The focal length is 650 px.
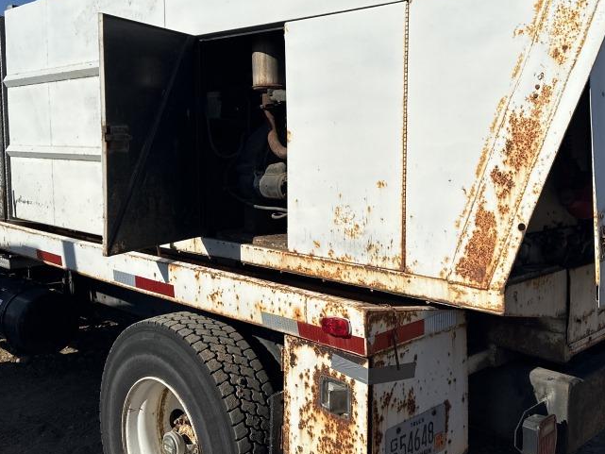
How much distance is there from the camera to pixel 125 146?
9.65ft

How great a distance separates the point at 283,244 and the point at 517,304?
3.74 ft

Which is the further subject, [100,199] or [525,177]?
[100,199]

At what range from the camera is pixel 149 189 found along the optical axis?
3.11 m

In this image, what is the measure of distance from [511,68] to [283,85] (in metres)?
1.32

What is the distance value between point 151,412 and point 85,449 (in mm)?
1236

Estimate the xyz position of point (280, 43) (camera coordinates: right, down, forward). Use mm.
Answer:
(-102, -875, 3091)

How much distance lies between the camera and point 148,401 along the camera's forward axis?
3.24 m

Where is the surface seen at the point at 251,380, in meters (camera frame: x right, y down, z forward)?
(-0.21, 0.63, 2.72)

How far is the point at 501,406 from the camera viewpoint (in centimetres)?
271

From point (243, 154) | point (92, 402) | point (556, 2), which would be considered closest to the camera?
point (556, 2)

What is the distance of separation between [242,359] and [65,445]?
2096 millimetres

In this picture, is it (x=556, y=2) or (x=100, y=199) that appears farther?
(x=100, y=199)

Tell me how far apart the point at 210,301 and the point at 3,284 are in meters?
2.75

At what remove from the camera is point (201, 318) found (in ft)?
9.90

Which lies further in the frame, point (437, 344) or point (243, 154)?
point (243, 154)

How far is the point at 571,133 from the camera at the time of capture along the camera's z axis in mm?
2463

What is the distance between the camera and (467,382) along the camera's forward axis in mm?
2598

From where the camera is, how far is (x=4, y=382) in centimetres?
538

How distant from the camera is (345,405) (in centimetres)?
232

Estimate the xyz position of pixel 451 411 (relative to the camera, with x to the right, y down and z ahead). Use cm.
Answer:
(58, 72, 252)

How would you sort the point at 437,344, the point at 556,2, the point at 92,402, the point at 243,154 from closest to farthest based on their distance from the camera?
the point at 556,2 → the point at 437,344 → the point at 243,154 → the point at 92,402

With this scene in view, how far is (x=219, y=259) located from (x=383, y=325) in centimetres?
135
